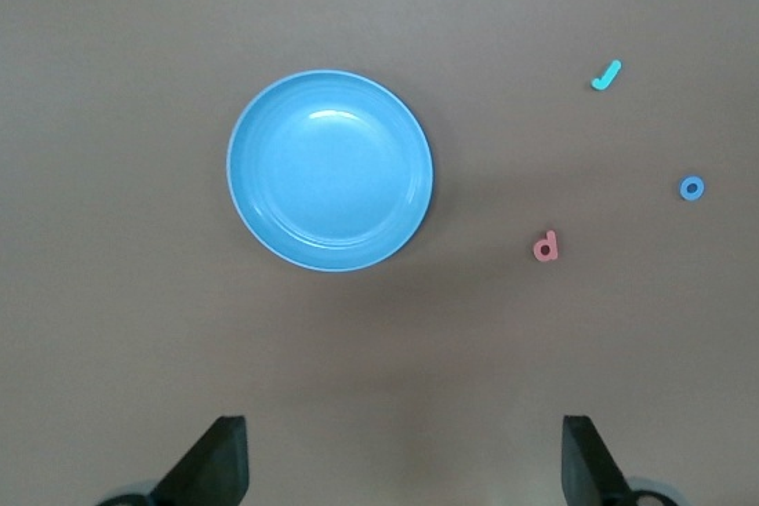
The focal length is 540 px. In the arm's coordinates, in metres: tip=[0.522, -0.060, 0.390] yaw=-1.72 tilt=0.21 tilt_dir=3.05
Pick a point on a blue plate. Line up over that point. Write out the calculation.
Blue plate: pixel (329, 171)
Where the gripper would land: (424, 177)
Gap right in the image ≈ -0.095 m
Gap up in the image ≈ 0.006 m
Image right, in the arm's axes = (cos(yaw), sin(yaw)) = (cos(-1.72), sin(-1.72)) = (-0.149, -0.989)
Image up, in the arm's axes = (-sin(yaw), cos(yaw)) = (0.989, -0.149)
Move = gap right × image right + gap up × image up = -0.095 × (-0.149, -0.989) + 0.006 × (0.989, -0.149) = (0.020, 0.093) m
New position = tip + move = (0.522, -0.060) + (0.020, 0.093) = (0.542, 0.033) m
Distance to move = √(0.020² + 0.093²) = 0.095 m
Lined up to begin with (within 0.02 m)? 0.095 ≥ 0.02, so no
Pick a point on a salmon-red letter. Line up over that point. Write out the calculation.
Salmon-red letter: pixel (547, 247)
Where the gripper would land: (424, 177)
Gap right in the image ≈ 0.127 m
Gap up in the image ≈ -0.081 m
Image right, in the arm's axes = (cos(yaw), sin(yaw)) = (cos(-1.72), sin(-1.72)) = (-0.149, -0.989)
Image up, in the arm's axes = (-sin(yaw), cos(yaw)) = (0.989, -0.149)
Move = gap right × image right + gap up × image up = 0.127 × (-0.149, -0.989) + (-0.081) × (0.989, -0.149) = (-0.099, -0.114) m
New position = tip + move = (0.522, -0.060) + (-0.099, -0.114) = (0.423, -0.174) m
Distance to move = √((-0.099)² + (-0.114)²) = 0.151 m
Lined up to begin with (within 0.02 m)? 0.151 ≥ 0.02, so no
